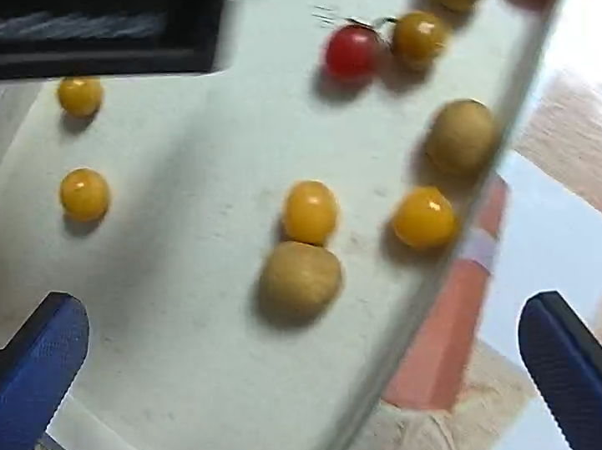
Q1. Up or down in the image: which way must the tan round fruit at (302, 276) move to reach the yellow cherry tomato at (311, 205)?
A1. up

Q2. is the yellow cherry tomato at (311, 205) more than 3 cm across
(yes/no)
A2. no

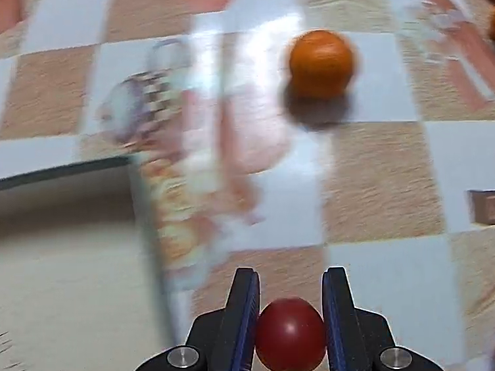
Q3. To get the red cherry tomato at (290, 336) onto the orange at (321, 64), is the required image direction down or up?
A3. up

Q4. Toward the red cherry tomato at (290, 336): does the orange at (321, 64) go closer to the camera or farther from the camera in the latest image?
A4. closer

